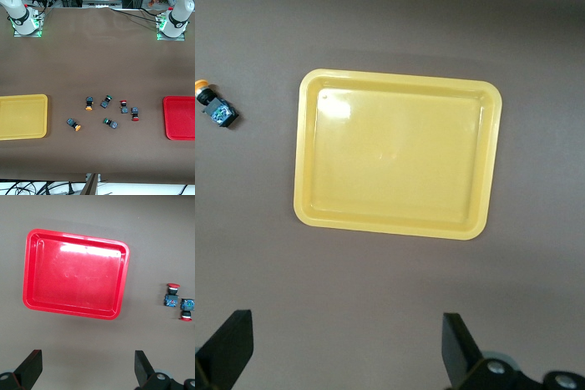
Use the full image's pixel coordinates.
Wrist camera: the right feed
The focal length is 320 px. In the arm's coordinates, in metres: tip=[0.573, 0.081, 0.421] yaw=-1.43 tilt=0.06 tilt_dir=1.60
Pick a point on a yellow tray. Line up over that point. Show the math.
Yellow tray: pixel (303, 149)
Going straight down, the gripper lands at: (378, 209)
Offset right in the image ≈ -0.127 m
Offset up in the image ≈ 0.106 m
Image right, in the arm's axes = (cos(yaw), sin(yaw)) = (cos(-1.43), sin(-1.43)) = (0.140, -0.990)
Image up, in the arm's axes = (-sin(yaw), cos(yaw)) = (0.990, 0.140)
Move = offset right × image right + offset up × image up = -0.127 × (0.140, -0.990) + 0.106 × (0.990, 0.140) = (0.087, 0.141) m
Goal = tip + move = (0.573, 0.081) + (0.087, 0.141) = (0.660, 0.222) m
Distance to move = √(0.087² + 0.141²) = 0.166 m
Lined up already (within 0.02 m)? 0.166 ≥ 0.02, so no
